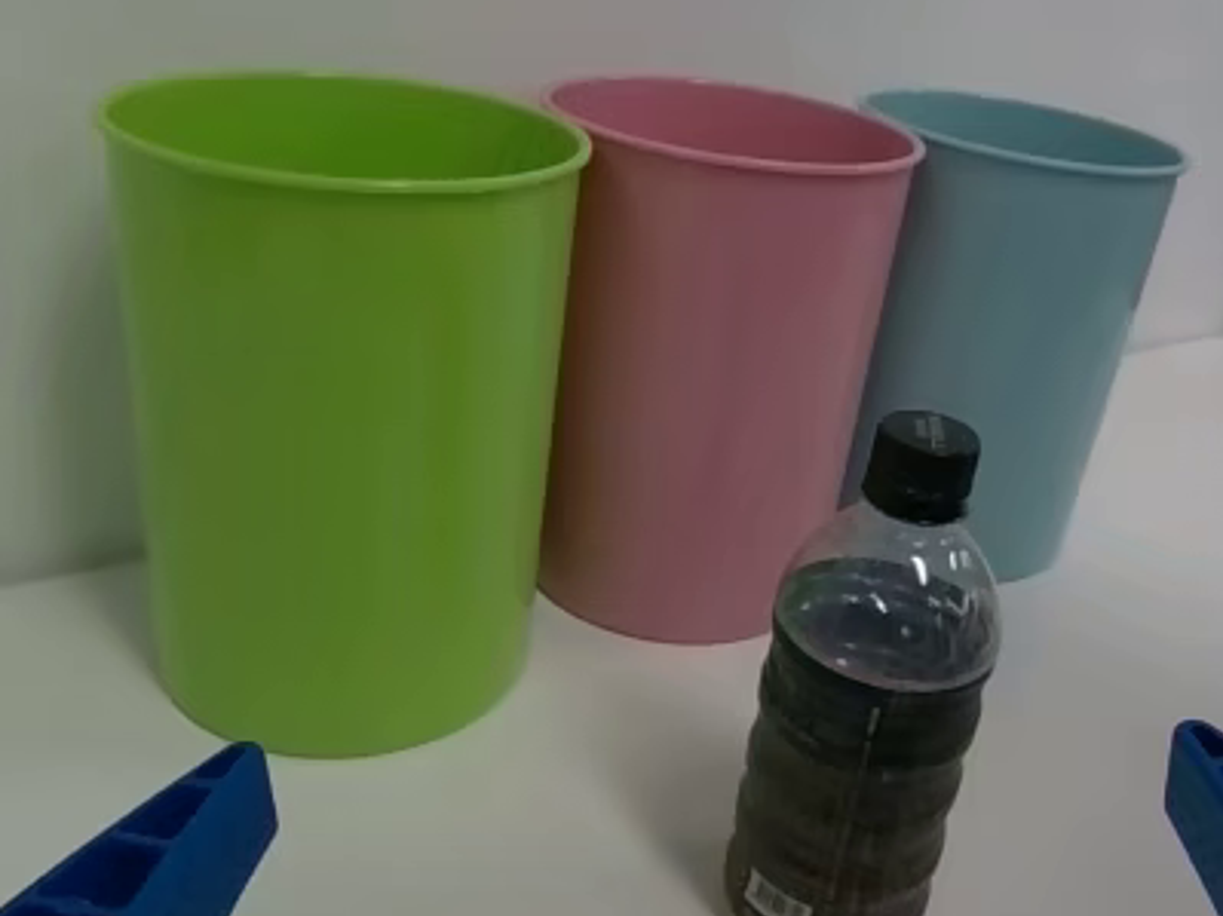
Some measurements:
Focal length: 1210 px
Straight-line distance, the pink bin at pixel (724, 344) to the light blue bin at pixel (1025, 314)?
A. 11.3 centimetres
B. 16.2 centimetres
B. 16.2 centimetres
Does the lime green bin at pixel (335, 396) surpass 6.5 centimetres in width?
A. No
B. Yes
B. Yes
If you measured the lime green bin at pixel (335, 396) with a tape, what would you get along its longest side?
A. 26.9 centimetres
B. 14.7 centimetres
A. 26.9 centimetres
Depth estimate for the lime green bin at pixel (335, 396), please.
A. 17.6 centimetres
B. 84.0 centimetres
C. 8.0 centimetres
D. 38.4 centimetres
D. 38.4 centimetres
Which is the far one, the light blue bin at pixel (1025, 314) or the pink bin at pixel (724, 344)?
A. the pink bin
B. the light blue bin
B. the light blue bin
